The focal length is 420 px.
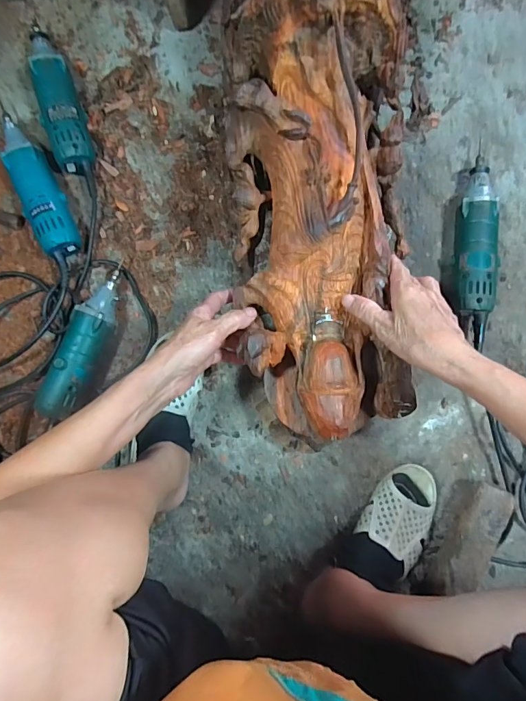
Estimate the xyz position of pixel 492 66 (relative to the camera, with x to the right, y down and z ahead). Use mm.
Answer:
(327, -404, 597)

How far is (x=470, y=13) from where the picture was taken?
604mm

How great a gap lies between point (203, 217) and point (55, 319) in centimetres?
25.0

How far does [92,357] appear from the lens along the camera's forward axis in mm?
574

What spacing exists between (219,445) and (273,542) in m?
0.155

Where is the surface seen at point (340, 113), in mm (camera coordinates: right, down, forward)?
(82, -251, 449)

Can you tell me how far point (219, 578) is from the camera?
1.948 feet

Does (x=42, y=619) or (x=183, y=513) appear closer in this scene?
(x=42, y=619)

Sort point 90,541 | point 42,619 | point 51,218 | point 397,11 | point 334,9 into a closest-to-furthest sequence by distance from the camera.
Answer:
point 42,619 < point 90,541 < point 334,9 < point 397,11 < point 51,218

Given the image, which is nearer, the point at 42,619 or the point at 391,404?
the point at 42,619

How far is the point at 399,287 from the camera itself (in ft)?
1.316

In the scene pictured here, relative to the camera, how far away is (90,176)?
0.593 m

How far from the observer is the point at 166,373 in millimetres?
402

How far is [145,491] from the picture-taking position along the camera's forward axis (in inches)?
16.08

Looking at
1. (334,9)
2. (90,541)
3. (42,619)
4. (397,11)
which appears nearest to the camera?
(42,619)

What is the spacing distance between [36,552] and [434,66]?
0.732 m

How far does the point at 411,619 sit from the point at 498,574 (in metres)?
0.279

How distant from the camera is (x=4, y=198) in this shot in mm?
624

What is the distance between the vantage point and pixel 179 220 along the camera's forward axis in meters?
0.608

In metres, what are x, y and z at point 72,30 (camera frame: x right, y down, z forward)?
(-0.281, -0.474, 0.639)

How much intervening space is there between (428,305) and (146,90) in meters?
0.526

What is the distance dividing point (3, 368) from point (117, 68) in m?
0.465

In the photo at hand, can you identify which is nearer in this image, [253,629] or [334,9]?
[334,9]
